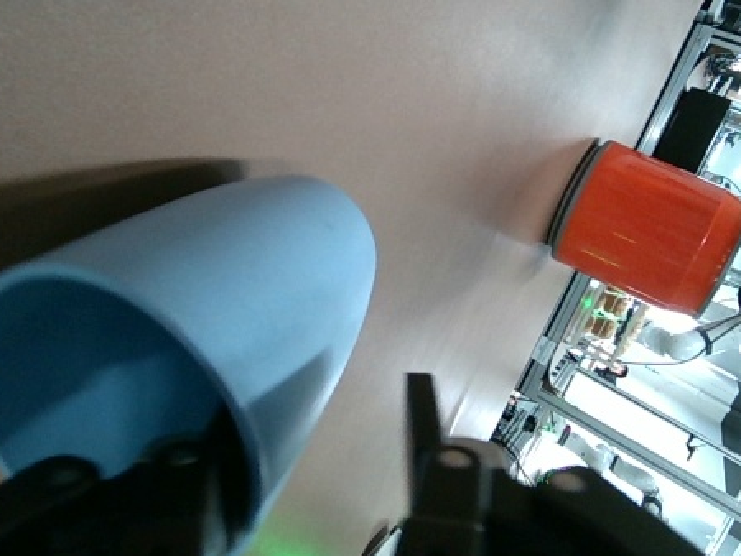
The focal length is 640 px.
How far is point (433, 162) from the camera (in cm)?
37.0
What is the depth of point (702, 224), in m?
0.748
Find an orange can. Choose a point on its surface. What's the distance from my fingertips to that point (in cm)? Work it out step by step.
Where the fingertips would meet: pixel (335, 432), depth ≈ 16.4 cm
Orange can: pixel (651, 224), depth ≈ 77.0 cm
Forward = object depth - fingertip depth = 77.0 - 16.4 = 60.6 cm
Right of the fingertips ≈ 34.4 cm
Down from the fingertips ≈ -2.2 cm
Total distance = √(forward² + right² + down²) = √(60.6² + 34.4² + (-2.2)²) = 69.7 cm
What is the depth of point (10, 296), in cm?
13.2
